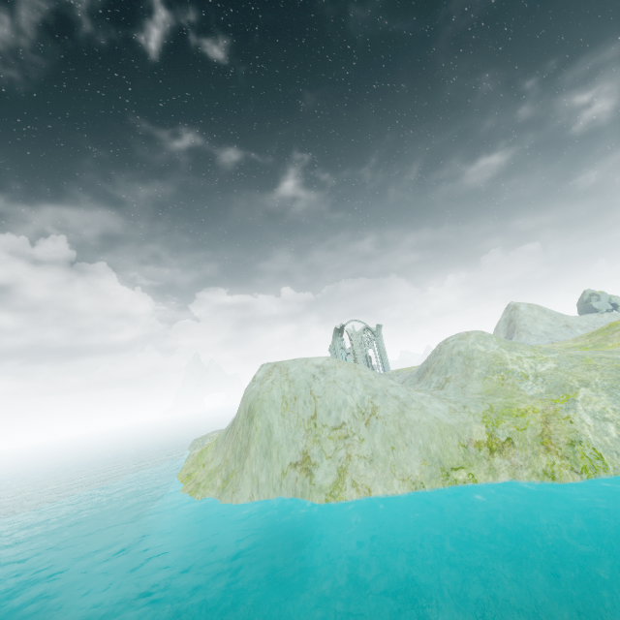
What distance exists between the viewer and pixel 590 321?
5934 cm

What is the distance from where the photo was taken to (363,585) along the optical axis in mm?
13078

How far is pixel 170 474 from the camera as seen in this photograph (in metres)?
45.2

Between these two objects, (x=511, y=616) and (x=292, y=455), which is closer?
(x=511, y=616)

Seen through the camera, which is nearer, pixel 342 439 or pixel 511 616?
pixel 511 616

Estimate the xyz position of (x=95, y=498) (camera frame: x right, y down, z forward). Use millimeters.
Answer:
(-27320, 23990, 39469)

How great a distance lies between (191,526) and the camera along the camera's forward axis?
2038cm

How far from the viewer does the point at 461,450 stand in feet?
56.3

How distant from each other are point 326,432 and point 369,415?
304cm

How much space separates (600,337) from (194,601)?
36623 mm

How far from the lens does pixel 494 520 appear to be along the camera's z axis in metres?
13.9

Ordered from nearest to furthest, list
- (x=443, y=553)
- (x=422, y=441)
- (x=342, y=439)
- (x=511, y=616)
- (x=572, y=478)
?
(x=511, y=616), (x=443, y=553), (x=572, y=478), (x=422, y=441), (x=342, y=439)

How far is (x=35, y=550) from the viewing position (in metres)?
25.2

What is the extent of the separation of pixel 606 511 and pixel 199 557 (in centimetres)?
2024

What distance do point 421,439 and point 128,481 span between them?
4702 centimetres

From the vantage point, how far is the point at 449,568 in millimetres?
12508

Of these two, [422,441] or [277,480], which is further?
[277,480]

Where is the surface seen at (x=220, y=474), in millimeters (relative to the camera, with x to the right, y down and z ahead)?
(-6748, 12365, 23344)

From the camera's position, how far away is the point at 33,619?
1708 cm

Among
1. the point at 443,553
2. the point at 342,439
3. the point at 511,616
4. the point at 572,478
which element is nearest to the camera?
the point at 511,616

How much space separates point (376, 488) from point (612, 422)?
39.6 feet

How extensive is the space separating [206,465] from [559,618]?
82.5ft

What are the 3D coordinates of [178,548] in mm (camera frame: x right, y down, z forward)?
(-7946, 14455, 18766)
